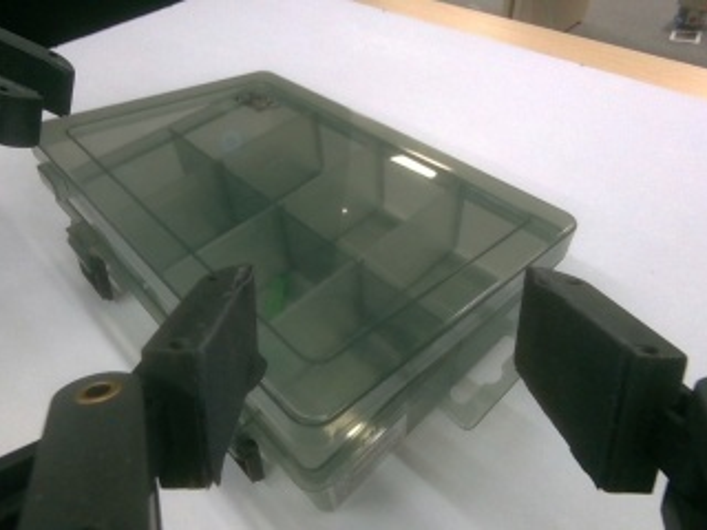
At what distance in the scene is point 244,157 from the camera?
0.783ft

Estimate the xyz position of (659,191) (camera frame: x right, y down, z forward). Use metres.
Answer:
(0.165, -0.040, 0.261)

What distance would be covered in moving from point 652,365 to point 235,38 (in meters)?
0.44

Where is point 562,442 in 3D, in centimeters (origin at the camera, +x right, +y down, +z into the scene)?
(7.4, 6.3, 17.2)

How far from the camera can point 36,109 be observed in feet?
0.58

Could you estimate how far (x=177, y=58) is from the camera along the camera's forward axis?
403 mm

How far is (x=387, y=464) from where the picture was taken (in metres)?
0.17

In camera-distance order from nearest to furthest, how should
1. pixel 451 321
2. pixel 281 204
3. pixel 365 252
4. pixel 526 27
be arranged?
pixel 451 321 < pixel 365 252 < pixel 281 204 < pixel 526 27

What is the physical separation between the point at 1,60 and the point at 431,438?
23.1 centimetres

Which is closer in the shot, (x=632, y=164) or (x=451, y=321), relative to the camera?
(x=451, y=321)

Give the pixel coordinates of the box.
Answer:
[319, 221]

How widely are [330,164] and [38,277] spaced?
6.47 inches

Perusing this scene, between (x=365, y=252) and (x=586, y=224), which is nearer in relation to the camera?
(x=365, y=252)

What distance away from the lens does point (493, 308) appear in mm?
164

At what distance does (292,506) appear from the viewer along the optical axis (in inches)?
6.36

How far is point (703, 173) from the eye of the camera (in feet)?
0.88

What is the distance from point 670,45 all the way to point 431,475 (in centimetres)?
221.2

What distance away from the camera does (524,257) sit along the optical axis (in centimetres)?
17.7
